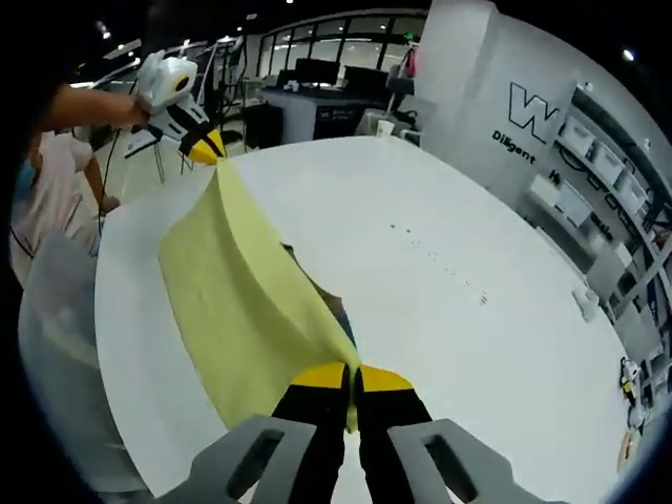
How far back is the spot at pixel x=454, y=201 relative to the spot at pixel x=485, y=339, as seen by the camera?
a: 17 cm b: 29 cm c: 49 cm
b
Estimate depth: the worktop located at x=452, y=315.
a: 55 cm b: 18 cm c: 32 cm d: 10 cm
c
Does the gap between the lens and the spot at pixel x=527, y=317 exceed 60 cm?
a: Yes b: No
b
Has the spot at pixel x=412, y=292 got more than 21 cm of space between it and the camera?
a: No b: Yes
b
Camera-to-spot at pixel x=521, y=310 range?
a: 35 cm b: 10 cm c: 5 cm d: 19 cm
a
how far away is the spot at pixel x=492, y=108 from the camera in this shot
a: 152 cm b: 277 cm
a
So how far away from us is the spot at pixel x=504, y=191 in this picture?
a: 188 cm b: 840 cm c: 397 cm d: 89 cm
a
